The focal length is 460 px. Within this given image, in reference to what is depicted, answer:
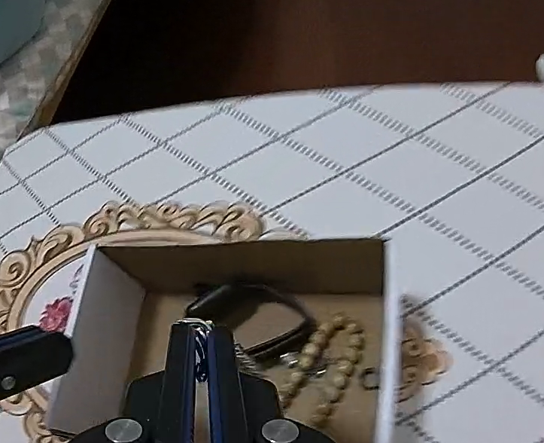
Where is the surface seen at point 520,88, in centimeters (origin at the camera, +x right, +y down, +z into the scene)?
(21.2, -10.8, 33.8)

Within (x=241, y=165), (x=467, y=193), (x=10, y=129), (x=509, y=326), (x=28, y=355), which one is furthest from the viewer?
(x=10, y=129)

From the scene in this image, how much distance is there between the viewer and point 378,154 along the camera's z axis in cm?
34.1

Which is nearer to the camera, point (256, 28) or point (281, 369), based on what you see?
point (281, 369)

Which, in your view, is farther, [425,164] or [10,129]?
[10,129]

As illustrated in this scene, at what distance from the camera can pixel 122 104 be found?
1146mm

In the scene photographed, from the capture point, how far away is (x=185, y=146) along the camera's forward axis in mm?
391

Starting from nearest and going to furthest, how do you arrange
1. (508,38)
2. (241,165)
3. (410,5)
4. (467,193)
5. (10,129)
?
1. (467,193)
2. (241,165)
3. (10,129)
4. (508,38)
5. (410,5)

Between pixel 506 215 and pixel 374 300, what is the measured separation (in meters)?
0.112

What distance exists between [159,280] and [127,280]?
23 millimetres

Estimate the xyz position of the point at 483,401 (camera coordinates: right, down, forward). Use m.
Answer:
(0.128, 0.104, 0.240)

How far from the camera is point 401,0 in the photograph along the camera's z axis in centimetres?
109.6

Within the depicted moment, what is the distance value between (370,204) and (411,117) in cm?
8.5

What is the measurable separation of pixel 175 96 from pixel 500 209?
95.2 cm

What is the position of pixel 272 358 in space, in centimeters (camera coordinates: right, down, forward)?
(0.1, 8.4, 27.7)

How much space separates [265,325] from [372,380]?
0.078 meters

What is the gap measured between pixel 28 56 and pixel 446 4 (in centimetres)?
99.6

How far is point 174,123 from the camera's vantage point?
40.7cm

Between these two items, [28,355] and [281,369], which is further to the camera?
[281,369]

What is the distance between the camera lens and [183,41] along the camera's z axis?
1.214 metres

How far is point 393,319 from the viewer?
208 millimetres

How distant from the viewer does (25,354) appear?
15.4 cm

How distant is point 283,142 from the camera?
1.205ft
